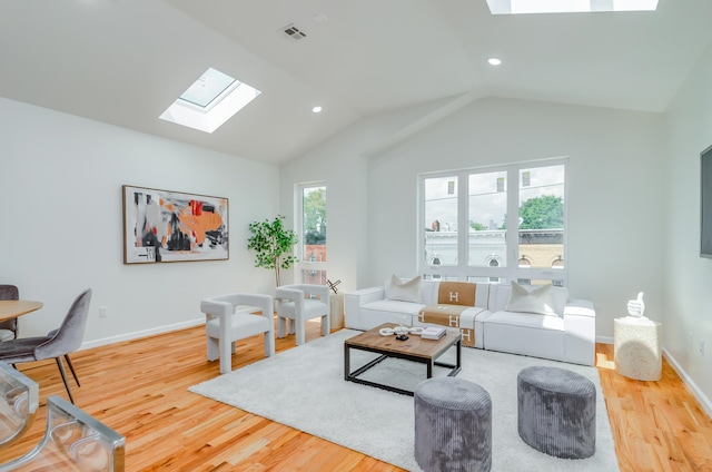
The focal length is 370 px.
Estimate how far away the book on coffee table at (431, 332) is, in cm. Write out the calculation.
Edges: (420, 333), (445, 333)
Actual span ≈ 23.4 cm
Span in the image = 445 - 420 = 25 px
Distance from the camera = focal length * actual span / span in the image = 370 * 23.4 / 25 = 346.3 cm
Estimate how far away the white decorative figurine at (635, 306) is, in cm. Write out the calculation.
Edges: (639, 292), (638, 317)
Actual span ≈ 24.4 cm
Span in the image = sqrt((639 - 638)^2 + (317 - 292)^2) = 25 px
Distance from the camera = focal length * actual span / span in the image = 370 * 24.4 / 25 = 361.1 cm
